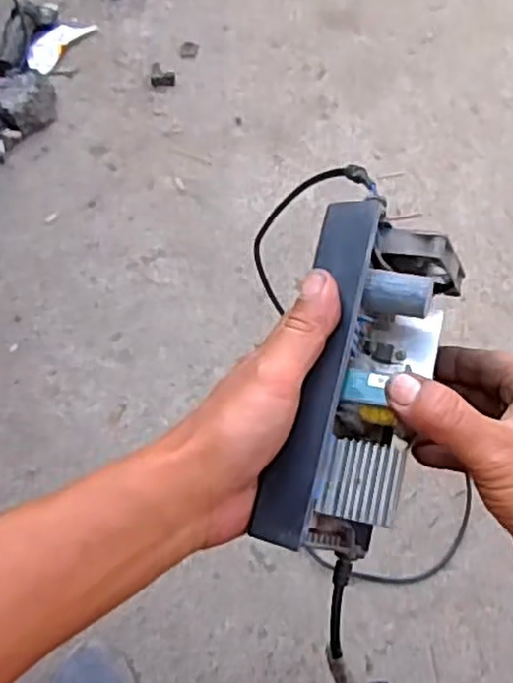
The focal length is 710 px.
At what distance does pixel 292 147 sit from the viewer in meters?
1.125

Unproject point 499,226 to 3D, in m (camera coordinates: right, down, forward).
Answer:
(0.364, -0.171, 1.046)

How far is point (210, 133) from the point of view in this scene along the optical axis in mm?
1156

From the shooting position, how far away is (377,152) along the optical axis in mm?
1109

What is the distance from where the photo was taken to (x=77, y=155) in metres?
1.138

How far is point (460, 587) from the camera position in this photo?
796mm

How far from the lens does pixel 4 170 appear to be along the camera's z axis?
1.126m

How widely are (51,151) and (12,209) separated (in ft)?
0.389

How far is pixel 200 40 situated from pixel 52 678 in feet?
3.298

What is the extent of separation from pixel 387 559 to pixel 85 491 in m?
0.583

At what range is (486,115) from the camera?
1.135 meters

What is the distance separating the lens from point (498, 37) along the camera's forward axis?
47.49 inches

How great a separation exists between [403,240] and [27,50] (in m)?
1.040

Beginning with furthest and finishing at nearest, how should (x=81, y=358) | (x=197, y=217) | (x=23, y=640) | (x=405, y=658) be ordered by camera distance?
1. (x=197, y=217)
2. (x=81, y=358)
3. (x=405, y=658)
4. (x=23, y=640)

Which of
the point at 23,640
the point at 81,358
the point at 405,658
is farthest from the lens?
the point at 81,358

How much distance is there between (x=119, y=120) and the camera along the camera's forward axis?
117.2 centimetres

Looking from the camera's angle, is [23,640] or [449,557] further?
[449,557]

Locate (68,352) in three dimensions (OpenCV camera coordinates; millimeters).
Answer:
(-248, 16, 966)

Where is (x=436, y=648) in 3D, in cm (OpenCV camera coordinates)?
(20.0, 34.1, 76.6)

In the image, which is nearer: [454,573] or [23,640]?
[23,640]

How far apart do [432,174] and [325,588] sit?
638mm

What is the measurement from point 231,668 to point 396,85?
919 millimetres

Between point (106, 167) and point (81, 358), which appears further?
point (106, 167)
